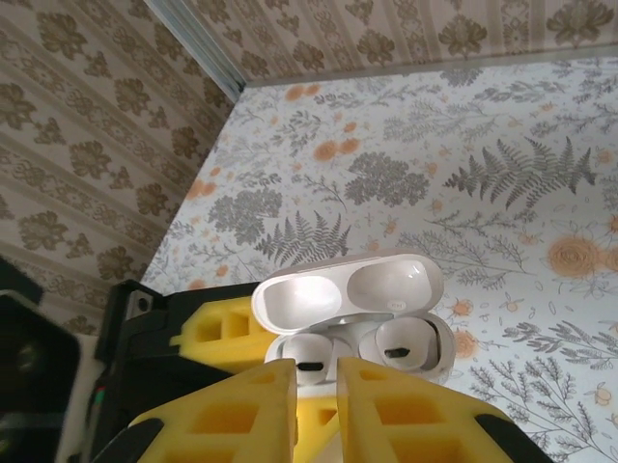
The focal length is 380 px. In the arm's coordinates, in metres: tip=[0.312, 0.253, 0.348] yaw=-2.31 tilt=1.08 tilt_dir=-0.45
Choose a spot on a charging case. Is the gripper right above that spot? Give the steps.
Charging case: pixel (340, 298)
Where the gripper would land: (483, 440)
Error right in the picture ≈ 0.001 m
Error up in the picture ≈ 0.025 m
Picture right, in the arm's axes = (cos(yaw), sin(yaw)) = (cos(-2.31), sin(-2.31)) = (-0.674, -0.739)
Picture up, in the arm's axes = (-sin(yaw), cos(yaw)) = (0.739, -0.674)
Move = error right × picture right + error up × picture up = 0.001 × (-0.674, -0.739) + 0.025 × (0.739, -0.674) = (0.018, -0.018) m
Target = tip + move = (0.312, 0.253) + (0.018, -0.018) = (0.330, 0.235) m
Length of the move = √(0.018² + (-0.018)²) = 0.025 m
Lined up (within 0.02 m)? 0.025 ≥ 0.02, so no
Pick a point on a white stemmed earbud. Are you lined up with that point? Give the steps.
White stemmed earbud: pixel (310, 349)
Where the gripper would land: (483, 440)
Error right in the picture ≈ -0.009 m
Error up in the picture ≈ 0.011 m
Picture right, in the arm's axes = (cos(yaw), sin(yaw)) = (cos(-2.31), sin(-2.31)) = (-0.674, -0.739)
Picture up, in the arm's axes = (-sin(yaw), cos(yaw)) = (0.739, -0.674)
Move = error right × picture right + error up × picture up = -0.009 × (-0.674, -0.739) + 0.011 × (0.739, -0.674) = (0.014, -0.001) m
Target = tip + move = (0.312, 0.253) + (0.014, -0.001) = (0.326, 0.252) m
Length of the move = √(0.014² + (-0.001)²) = 0.014 m
Lined up (within 0.02 m)? 0.014 < 0.02, so yes
